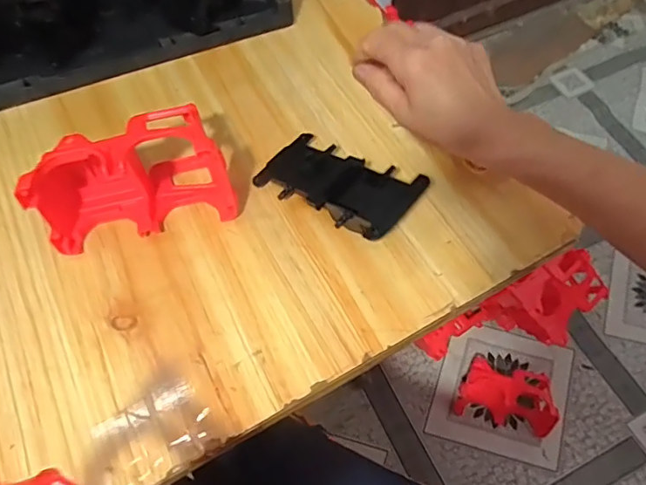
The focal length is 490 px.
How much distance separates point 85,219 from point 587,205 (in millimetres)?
396

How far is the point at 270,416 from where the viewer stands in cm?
35.7

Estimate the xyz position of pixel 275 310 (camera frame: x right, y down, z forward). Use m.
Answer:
(-0.039, 0.055, 0.396)

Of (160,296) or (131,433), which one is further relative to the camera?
(160,296)

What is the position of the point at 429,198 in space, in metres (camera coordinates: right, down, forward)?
(0.096, -0.040, 0.446)

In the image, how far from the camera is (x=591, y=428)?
2.812 ft

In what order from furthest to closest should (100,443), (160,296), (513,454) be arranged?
(513,454), (160,296), (100,443)

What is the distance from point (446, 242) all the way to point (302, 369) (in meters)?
0.16

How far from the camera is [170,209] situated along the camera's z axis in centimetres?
44.2

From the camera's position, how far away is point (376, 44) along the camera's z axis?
1.157 ft

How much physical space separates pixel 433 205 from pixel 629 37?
1.24 m

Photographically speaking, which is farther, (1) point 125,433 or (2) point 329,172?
(2) point 329,172

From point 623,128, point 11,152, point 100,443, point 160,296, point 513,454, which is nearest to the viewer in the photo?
point 100,443

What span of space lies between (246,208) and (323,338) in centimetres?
13.9

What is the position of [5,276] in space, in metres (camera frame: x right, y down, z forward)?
(-0.271, 0.029, 0.419)

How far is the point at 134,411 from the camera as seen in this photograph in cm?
36.0

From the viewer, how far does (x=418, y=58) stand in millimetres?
334

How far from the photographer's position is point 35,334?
39.1cm

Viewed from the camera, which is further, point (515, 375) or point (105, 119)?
point (515, 375)

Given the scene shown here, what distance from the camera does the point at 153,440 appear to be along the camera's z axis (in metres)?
0.35

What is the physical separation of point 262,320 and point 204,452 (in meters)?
0.10

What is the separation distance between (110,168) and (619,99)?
124.1cm

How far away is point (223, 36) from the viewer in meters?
0.55
